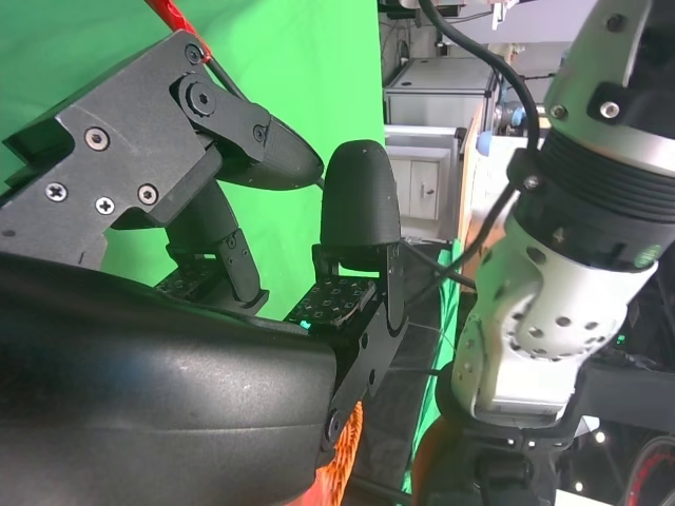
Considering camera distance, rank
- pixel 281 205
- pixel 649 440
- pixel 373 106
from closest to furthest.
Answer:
pixel 281 205 < pixel 373 106 < pixel 649 440

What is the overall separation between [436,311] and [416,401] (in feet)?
0.929

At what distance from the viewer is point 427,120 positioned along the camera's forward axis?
238.1 centimetres

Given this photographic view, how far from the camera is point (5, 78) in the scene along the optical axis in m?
0.177

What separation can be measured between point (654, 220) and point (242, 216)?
282mm

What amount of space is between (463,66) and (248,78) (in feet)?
8.787

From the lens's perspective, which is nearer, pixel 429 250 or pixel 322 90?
pixel 322 90

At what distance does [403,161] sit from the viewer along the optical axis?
2171mm

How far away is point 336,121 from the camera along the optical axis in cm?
51.6

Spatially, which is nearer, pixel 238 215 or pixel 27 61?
pixel 27 61

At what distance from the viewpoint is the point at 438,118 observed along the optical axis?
2.358 metres

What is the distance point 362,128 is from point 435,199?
5.579ft

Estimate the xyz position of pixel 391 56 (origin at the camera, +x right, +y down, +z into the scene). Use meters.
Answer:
(0.305, -1.239, 2.581)

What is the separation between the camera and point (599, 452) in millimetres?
5315

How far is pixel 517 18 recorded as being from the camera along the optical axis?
10.895 ft

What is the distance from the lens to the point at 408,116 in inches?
94.59

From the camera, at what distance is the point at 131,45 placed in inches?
9.11

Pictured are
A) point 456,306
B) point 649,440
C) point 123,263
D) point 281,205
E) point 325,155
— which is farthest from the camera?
point 649,440

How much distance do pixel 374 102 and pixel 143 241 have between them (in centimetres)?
48.4

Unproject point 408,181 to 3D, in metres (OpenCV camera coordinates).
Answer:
(0.352, -0.379, 2.222)

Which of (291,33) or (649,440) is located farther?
(649,440)

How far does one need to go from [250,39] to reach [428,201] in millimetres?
2002

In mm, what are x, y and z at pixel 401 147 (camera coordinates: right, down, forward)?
(308, -559, 2186)
